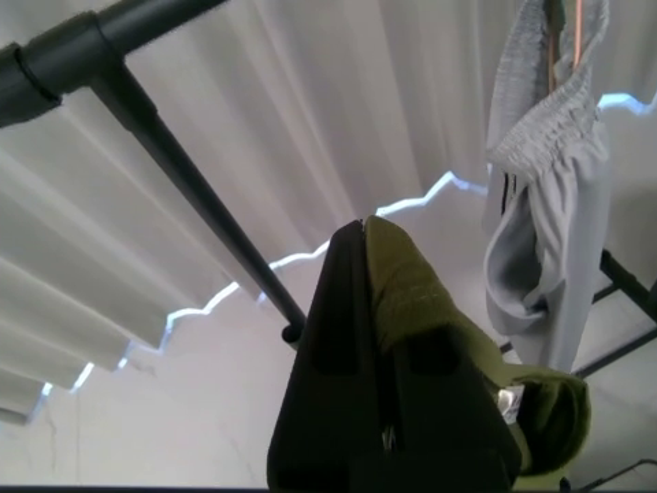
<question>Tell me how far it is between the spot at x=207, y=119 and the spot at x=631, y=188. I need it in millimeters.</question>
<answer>1236mm</answer>
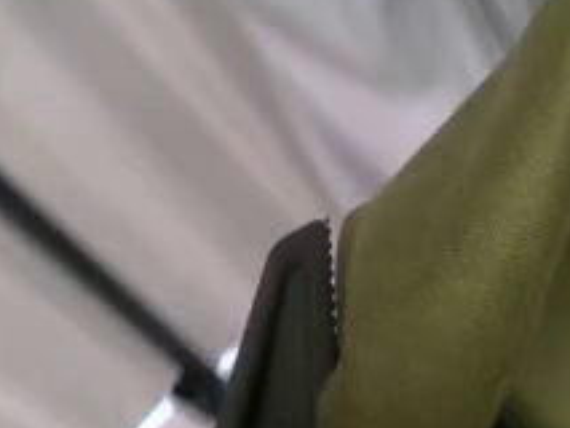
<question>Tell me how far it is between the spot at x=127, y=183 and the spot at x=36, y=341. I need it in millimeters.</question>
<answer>311mm</answer>
